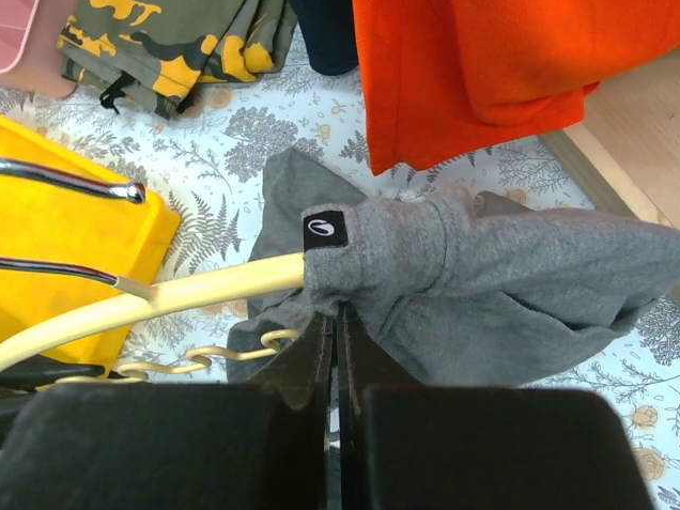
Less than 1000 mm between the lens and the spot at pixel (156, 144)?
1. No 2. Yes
2
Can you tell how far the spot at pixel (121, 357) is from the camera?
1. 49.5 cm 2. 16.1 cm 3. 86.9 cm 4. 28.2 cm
1
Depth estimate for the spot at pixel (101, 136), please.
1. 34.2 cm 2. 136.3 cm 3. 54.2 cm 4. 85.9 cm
3
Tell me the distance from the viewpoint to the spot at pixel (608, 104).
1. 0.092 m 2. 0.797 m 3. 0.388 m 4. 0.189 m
3
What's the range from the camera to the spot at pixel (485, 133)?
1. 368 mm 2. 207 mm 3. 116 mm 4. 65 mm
1
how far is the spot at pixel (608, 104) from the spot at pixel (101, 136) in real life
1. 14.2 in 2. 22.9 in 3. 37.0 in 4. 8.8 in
2
